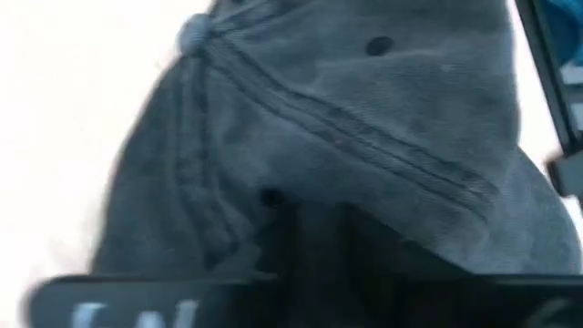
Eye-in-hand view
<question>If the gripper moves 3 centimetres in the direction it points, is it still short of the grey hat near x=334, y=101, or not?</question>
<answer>no</answer>
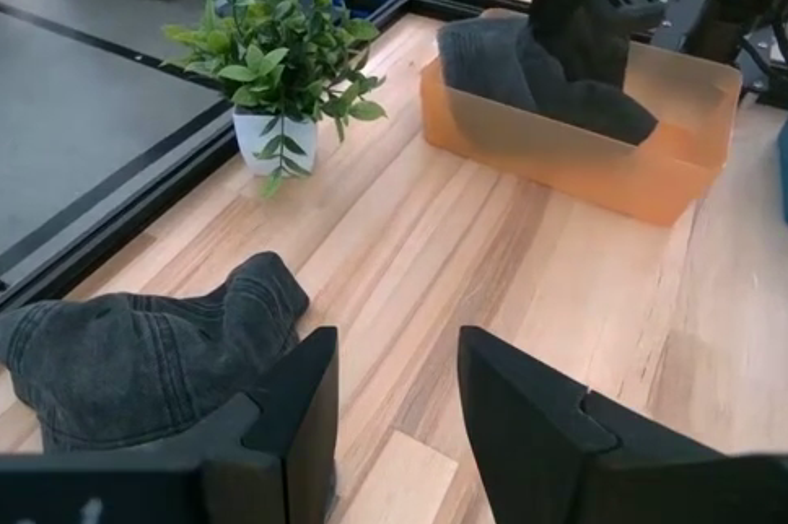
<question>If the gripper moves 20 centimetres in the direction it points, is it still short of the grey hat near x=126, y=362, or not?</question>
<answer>no</answer>
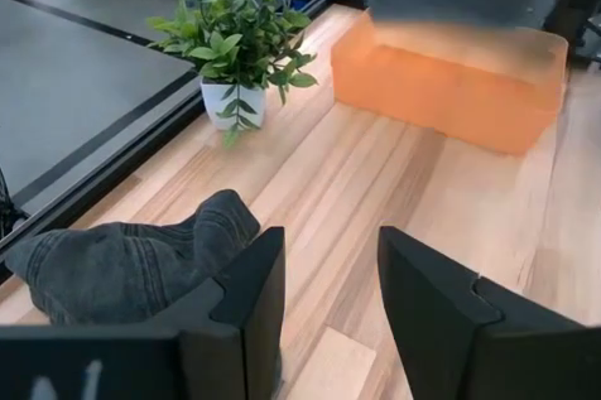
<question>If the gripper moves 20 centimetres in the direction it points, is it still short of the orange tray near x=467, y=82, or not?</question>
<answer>yes</answer>
